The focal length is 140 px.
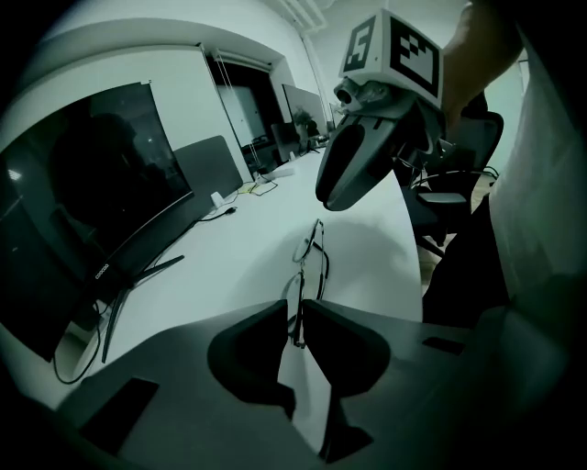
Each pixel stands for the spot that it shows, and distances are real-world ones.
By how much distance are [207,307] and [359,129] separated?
30.9 cm

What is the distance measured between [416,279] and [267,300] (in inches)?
7.32

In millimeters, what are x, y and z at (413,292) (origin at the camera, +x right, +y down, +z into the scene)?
(130, 63, 120)

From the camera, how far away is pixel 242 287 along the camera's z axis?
19.1 centimetres

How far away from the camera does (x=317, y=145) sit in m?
1.197

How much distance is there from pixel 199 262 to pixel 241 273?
0.131 m

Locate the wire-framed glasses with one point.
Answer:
(315, 257)

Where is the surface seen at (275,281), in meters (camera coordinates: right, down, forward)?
(-0.028, 0.064, 0.187)

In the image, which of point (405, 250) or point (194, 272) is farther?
point (194, 272)

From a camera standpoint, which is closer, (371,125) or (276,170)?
(371,125)

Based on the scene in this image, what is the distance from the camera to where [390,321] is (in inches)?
2.20

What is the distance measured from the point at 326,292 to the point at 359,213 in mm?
168

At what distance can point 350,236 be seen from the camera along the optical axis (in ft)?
0.697

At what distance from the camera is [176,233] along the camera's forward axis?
1.283 feet

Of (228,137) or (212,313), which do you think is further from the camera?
(228,137)

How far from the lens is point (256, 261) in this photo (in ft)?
0.745

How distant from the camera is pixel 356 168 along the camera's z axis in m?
0.114

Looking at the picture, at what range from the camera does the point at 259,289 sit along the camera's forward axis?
18.3cm
